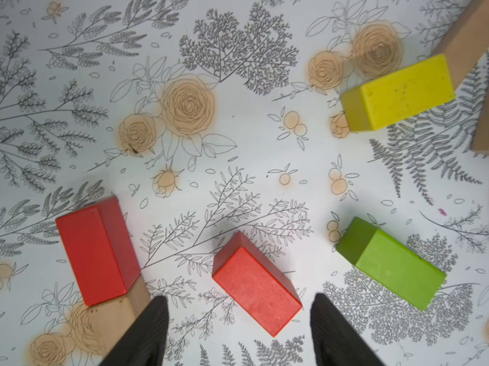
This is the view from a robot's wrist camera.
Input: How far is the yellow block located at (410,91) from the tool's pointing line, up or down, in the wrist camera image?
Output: 0.058 metres up
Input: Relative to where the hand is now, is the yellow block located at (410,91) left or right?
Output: right
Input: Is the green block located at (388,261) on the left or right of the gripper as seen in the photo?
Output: right
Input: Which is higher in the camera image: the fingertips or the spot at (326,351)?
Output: the fingertips
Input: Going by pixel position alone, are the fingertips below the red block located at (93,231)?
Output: yes
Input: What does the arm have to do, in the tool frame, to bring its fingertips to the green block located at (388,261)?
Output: 0.103 metres right / 0.041 metres down / 0.059 metres forward
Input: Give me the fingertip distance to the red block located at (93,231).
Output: ~0.110 metres
